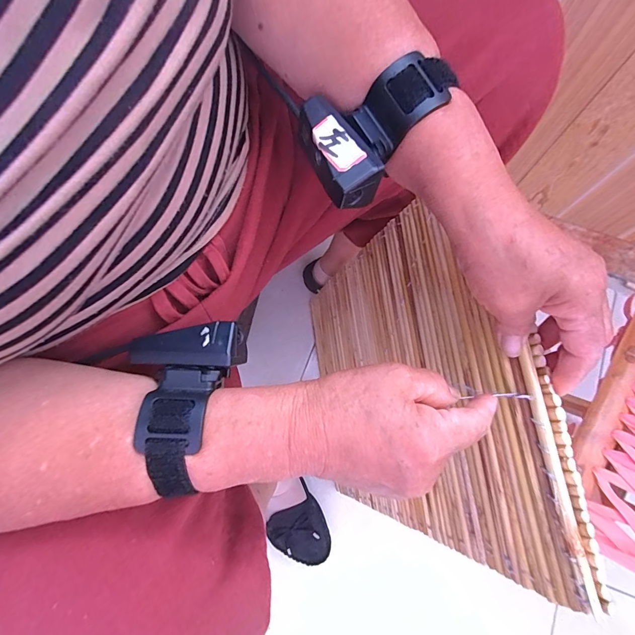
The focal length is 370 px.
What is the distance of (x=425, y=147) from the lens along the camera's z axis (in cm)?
21.3

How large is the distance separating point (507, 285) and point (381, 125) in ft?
0.398

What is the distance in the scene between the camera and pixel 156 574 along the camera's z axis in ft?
0.689

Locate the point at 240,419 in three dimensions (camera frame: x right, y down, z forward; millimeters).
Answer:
(-43, 57, 206)

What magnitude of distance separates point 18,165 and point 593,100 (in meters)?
0.545

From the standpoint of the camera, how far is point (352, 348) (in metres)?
0.509

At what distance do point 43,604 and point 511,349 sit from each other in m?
0.307

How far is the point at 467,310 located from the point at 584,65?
1.051 ft

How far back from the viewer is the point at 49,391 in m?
0.208

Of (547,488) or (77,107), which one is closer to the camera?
(77,107)

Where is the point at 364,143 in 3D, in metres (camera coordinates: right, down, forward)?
(0.028, -0.104, 0.220)

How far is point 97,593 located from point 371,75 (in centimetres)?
32.5

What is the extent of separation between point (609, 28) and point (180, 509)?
1.834 ft

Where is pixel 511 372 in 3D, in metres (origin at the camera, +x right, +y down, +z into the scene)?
(0.136, 0.038, 0.259)

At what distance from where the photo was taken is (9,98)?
0.450 feet

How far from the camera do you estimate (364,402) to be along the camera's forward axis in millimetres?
205

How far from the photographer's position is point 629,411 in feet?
1.306

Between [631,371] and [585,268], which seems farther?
[631,371]

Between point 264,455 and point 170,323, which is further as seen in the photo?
point 170,323

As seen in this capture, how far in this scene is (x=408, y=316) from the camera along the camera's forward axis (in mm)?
376

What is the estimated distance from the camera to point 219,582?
0.769ft

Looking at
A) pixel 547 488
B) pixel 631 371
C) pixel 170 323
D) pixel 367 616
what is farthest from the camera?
pixel 367 616

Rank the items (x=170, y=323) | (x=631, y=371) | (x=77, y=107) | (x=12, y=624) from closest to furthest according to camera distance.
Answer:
(x=77, y=107)
(x=12, y=624)
(x=170, y=323)
(x=631, y=371)
